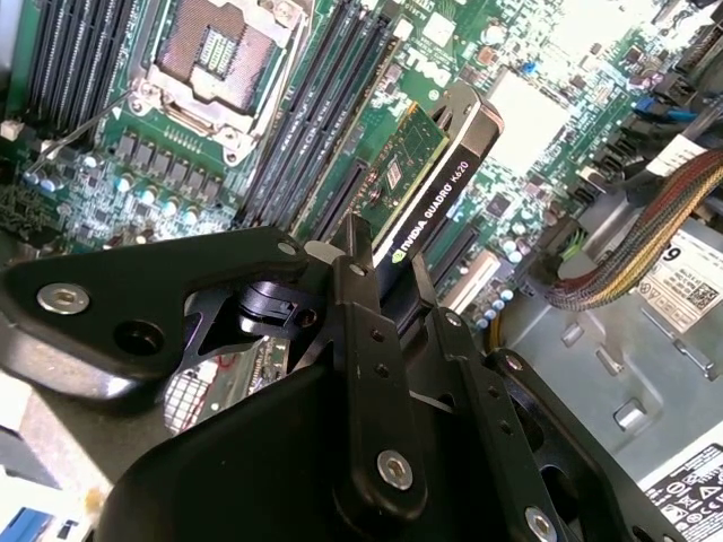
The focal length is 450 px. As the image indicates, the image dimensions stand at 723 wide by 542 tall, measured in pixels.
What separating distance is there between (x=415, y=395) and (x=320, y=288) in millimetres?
36

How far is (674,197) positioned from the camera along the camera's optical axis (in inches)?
7.86

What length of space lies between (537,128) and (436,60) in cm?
6.7

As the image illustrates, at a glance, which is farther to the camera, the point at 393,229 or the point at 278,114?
the point at 278,114

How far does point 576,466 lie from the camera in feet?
0.303

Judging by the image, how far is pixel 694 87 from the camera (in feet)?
0.783

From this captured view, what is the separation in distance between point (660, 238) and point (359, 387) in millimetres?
189

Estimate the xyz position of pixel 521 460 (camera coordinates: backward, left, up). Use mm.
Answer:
(-78, -28, -33)

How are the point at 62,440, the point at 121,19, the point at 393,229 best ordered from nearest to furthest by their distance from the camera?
1. the point at 62,440
2. the point at 393,229
3. the point at 121,19

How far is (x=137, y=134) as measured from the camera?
9.91 inches

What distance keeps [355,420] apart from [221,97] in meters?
0.220

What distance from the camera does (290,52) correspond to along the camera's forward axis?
0.759 feet

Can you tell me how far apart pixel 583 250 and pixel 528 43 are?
0.392 ft

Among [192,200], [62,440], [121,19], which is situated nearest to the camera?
[62,440]

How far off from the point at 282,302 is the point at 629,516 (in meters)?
0.081

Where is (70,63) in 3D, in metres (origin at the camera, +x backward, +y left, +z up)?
(-0.234, 0.154, 0.109)

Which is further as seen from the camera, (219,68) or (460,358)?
(219,68)

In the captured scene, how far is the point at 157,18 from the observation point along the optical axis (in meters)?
0.224

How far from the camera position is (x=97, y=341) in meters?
0.063

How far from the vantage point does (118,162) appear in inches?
10.20

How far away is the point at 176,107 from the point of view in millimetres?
244

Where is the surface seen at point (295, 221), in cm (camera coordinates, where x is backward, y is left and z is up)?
(-27.8, 4.0, 3.0)

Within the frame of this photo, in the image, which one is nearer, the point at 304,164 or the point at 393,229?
the point at 393,229
